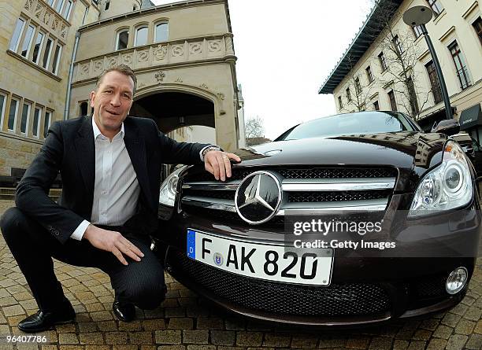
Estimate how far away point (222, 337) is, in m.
1.209
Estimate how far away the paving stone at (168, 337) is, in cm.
123.3
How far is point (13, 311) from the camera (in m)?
1.467
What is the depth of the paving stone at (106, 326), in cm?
133.3
